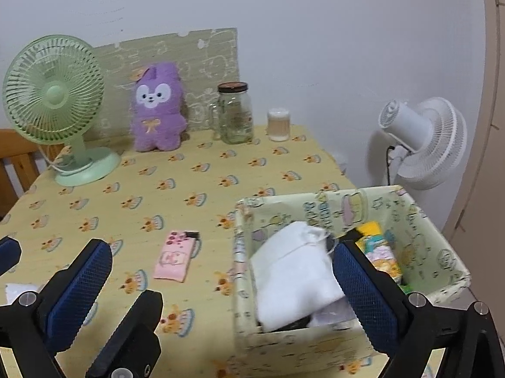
Query: Would you say the small cup or the patterned fabric box is farther from the camera?
1: the small cup 2: the patterned fabric box
Result: 1: the small cup
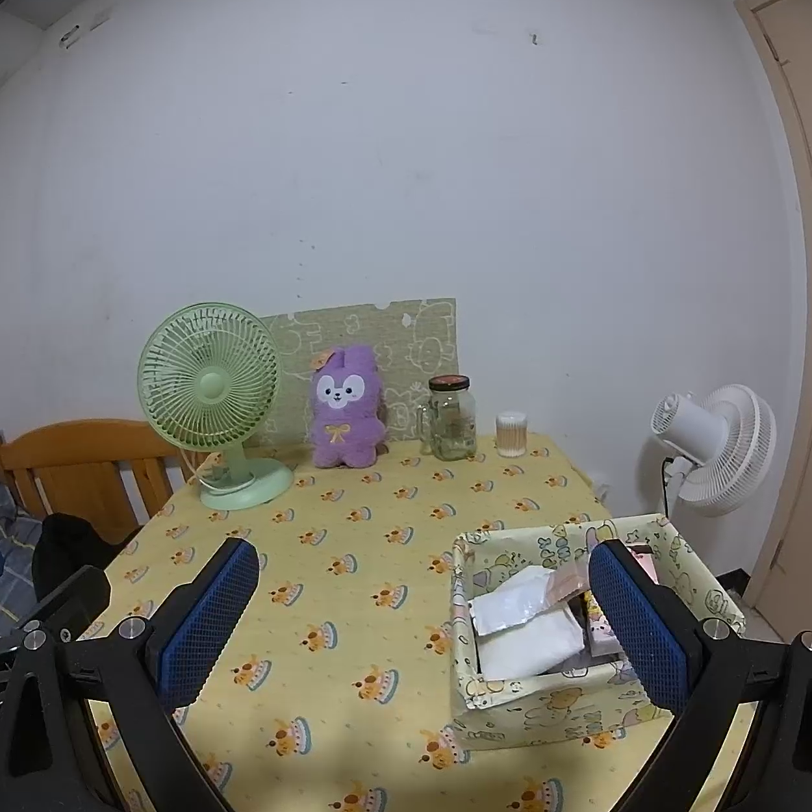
Query: Would you say the white fan at [717, 446] or the green fan at [210, 404] is farther from the camera?
1: the white fan 2: the green fan
Result: 1: the white fan
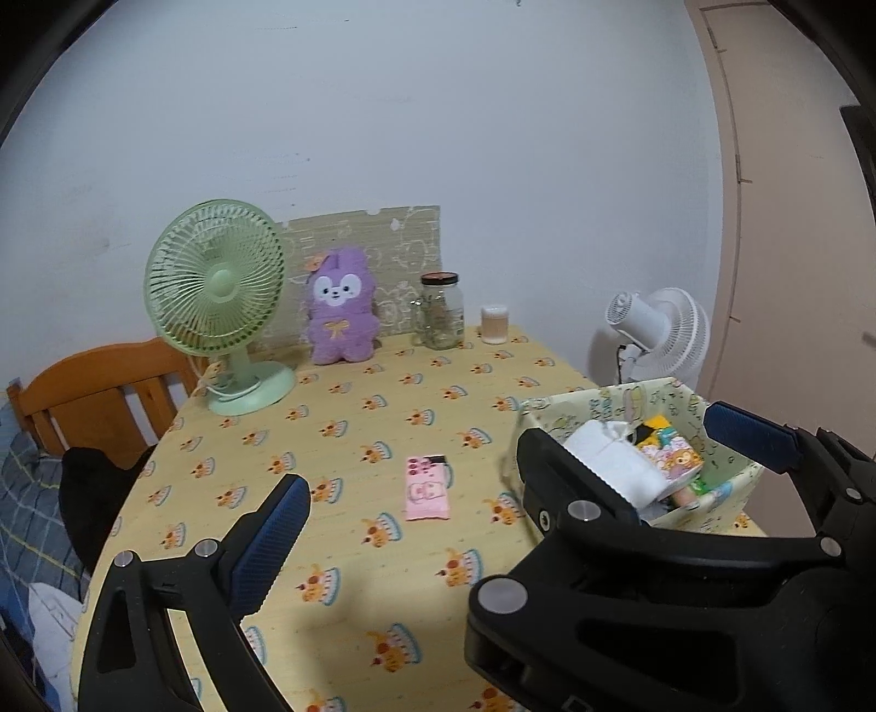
Query: Would you say the white cloth or the pink pouch is farther from the camera?
1: the pink pouch 2: the white cloth
Result: 1: the pink pouch
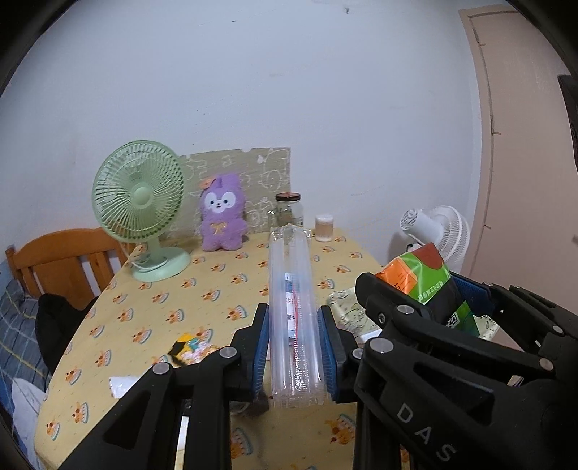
Query: Would you say the purple plush toy or the table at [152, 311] is farther from the camera?
1: the purple plush toy 2: the table
Result: 1: the purple plush toy
